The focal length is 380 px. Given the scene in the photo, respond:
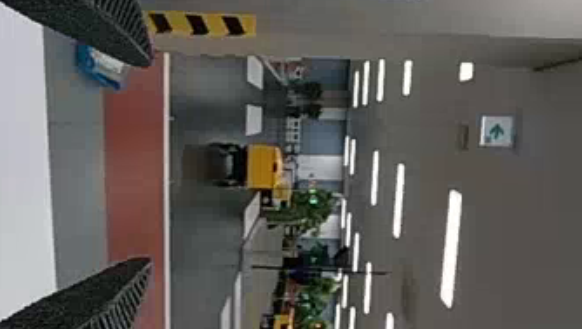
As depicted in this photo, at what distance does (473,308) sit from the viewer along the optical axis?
353.4 centimetres

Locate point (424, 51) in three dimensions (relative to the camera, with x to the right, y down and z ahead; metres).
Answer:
(0.825, -0.702, 2.302)

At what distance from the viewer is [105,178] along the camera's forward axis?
218.7 cm

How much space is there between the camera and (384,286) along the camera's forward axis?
7.30 meters

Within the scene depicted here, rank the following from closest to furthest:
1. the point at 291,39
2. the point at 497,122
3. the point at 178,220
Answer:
the point at 291,39 < the point at 497,122 < the point at 178,220

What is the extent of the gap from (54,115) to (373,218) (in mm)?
7759

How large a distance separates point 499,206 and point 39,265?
11.065ft

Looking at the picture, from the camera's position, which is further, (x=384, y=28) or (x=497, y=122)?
(x=497, y=122)

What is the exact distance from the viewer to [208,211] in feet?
14.31

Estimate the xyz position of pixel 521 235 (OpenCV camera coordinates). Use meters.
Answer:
(1.733, 0.537, 2.769)

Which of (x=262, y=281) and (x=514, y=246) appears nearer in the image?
(x=514, y=246)

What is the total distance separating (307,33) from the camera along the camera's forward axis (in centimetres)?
197.7

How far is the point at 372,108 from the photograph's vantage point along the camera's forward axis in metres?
9.73

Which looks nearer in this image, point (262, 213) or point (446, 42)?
point (446, 42)

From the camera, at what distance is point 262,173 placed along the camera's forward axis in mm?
4843

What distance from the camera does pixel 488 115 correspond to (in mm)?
3349

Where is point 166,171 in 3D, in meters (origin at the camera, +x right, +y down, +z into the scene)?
(-0.997, 0.056, 3.054)

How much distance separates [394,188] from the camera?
6.94 metres

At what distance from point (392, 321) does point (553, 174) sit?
4.87 m

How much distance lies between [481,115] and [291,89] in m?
11.14

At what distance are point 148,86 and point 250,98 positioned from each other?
14.370ft

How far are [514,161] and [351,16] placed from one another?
1.90 m

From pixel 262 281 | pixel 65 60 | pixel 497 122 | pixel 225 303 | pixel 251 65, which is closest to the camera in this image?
pixel 65 60
